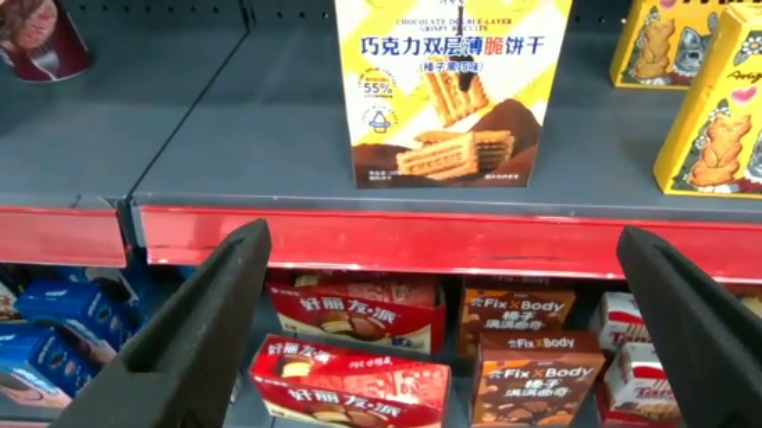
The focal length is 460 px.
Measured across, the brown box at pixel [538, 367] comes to 13.8 centimeters.
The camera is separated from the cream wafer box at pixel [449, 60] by 24.5 centimeters.
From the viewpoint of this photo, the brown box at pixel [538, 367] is 51.1 centimeters away.
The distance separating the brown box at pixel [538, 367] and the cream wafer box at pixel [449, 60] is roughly 37.5 centimeters.
